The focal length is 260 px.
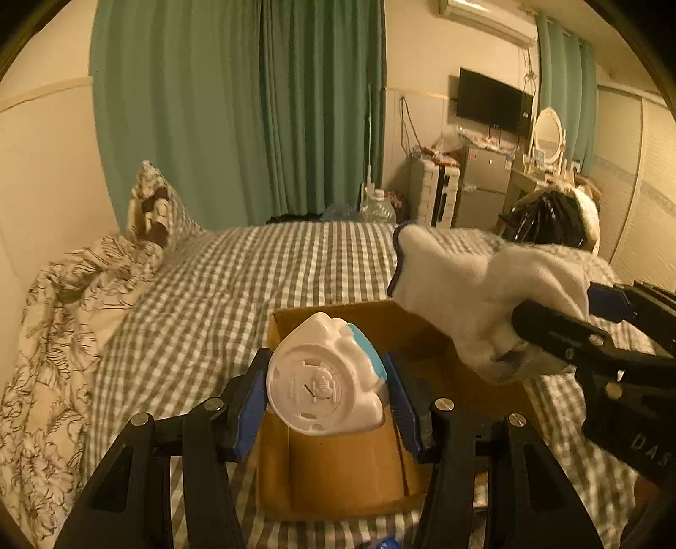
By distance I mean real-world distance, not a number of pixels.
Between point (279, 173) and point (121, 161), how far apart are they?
1.596m

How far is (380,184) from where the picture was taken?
1.998 m

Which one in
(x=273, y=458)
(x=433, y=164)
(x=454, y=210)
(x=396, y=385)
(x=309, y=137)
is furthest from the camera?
(x=309, y=137)

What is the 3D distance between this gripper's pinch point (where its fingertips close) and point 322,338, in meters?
0.040

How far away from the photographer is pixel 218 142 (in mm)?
1056

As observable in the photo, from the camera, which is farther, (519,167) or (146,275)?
(519,167)

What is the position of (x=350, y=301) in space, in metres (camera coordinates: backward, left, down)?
(-0.374, -0.031, 0.018)

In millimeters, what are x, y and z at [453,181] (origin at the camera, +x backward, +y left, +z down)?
(-1488, -839, -720)

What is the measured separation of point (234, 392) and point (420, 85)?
7.314ft

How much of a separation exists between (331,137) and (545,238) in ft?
5.459

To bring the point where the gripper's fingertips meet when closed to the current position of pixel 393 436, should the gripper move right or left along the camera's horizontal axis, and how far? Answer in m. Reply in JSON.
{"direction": "right", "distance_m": 0.066}

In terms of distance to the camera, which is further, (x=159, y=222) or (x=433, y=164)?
(x=433, y=164)

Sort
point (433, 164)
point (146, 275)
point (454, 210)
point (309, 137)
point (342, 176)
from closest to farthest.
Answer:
point (146, 275), point (433, 164), point (454, 210), point (309, 137), point (342, 176)

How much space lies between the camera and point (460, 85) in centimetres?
132.9

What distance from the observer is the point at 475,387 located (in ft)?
0.759

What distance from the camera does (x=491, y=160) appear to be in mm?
1400

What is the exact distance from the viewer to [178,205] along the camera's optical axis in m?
0.480

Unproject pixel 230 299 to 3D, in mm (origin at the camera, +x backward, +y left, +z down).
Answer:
(-392, 155, 16)

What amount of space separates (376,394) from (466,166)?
1.867 m

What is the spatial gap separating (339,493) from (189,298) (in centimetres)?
34.5

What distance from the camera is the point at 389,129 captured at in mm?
1712

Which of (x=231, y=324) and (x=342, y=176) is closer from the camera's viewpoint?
(x=231, y=324)

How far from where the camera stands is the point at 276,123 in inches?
67.57

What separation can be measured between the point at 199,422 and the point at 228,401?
0.014 m

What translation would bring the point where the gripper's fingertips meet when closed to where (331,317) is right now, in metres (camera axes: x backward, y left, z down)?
(-0.125, -0.004, -0.007)

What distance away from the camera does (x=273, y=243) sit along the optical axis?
51.0 centimetres

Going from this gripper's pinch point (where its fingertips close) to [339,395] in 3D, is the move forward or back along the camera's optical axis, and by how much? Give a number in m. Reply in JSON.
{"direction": "back", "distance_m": 0.042}
